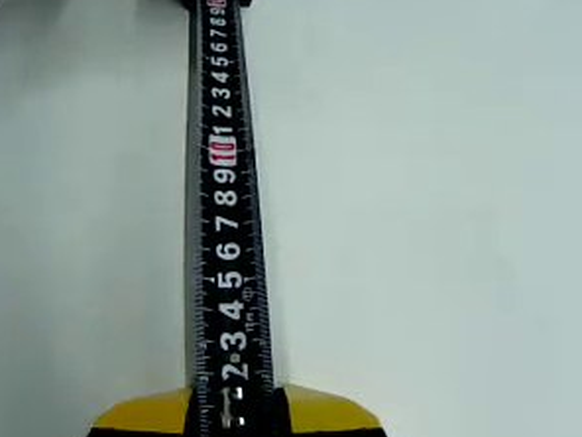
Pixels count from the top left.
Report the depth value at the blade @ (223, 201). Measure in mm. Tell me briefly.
The blade @ (223, 201) is at a depth of 141mm.
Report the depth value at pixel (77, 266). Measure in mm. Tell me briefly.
Pixel (77, 266) is at a depth of 141mm.
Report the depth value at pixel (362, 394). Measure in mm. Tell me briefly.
Pixel (362, 394) is at a depth of 135mm.
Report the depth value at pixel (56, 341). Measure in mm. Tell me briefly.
Pixel (56, 341) is at a depth of 128mm.
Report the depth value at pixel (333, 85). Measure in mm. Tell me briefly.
Pixel (333, 85) is at a depth of 190mm.
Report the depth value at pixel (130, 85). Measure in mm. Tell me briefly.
Pixel (130, 85) is at a depth of 178mm.
